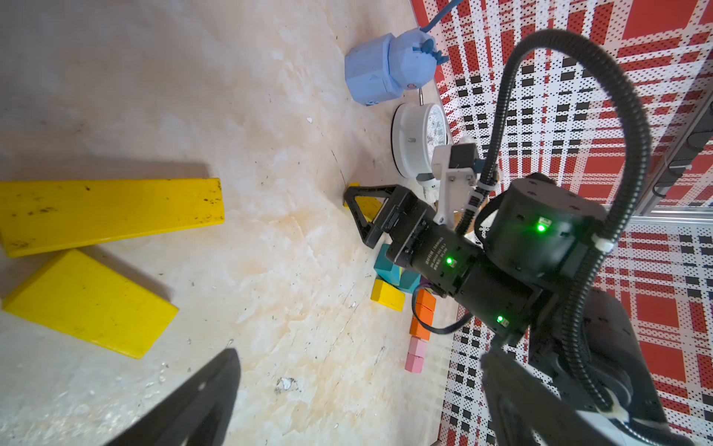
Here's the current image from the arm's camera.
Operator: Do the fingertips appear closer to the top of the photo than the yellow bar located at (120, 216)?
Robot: nope
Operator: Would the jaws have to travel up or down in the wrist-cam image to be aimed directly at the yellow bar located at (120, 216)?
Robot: up
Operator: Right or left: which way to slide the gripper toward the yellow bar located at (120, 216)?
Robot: left
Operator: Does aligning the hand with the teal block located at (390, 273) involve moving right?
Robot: yep
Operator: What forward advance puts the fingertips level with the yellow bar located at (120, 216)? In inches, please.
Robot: 2.2 in
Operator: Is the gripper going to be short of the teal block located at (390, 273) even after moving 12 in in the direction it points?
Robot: nope
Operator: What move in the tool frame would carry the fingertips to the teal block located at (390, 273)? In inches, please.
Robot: right: 1.7 in, down: 5.5 in and forward: 9.0 in
